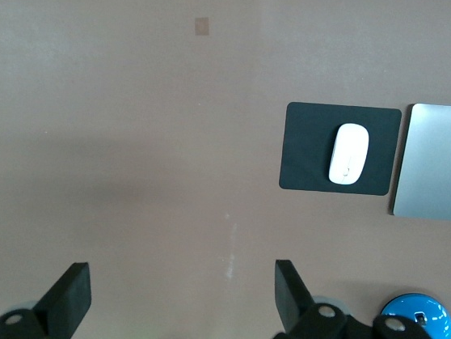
Judging by the image, how wide do you think the white mouse is? (Unit: cm) Digits only.
Answer:
5.9
What is the distance between the camera and the white mouse? (Unit: cm) Digits only.
Answer:
55.9
Length of the white mouse? (Unit: cm) Digits only.
Answer:
11.1
